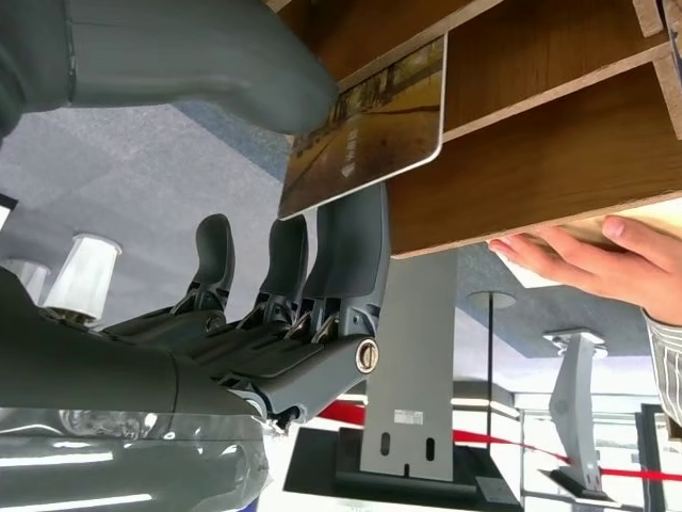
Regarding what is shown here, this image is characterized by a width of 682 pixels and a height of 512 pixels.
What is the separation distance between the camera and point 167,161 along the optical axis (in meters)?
1.659

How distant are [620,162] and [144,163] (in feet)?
5.807

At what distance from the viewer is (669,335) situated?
410 millimetres

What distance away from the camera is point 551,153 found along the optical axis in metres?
0.126

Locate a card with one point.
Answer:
(367, 122)

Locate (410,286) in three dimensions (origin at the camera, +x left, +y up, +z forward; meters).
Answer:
(-0.171, -0.074, 1.102)

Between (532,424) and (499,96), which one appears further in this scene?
(532,424)

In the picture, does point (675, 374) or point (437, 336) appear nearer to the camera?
point (675, 374)

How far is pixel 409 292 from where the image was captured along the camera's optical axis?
1093 millimetres

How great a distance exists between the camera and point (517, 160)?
13.5 cm

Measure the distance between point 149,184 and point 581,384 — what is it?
7.936ft

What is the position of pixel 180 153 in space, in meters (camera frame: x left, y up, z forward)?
(0.544, 0.352, 1.606)

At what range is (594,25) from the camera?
0.096 m

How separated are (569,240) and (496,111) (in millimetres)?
301

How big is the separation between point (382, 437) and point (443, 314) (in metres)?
0.323

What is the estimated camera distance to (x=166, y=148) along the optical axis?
159.7 cm

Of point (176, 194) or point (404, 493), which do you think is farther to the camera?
point (176, 194)

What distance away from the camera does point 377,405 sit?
3.117 ft
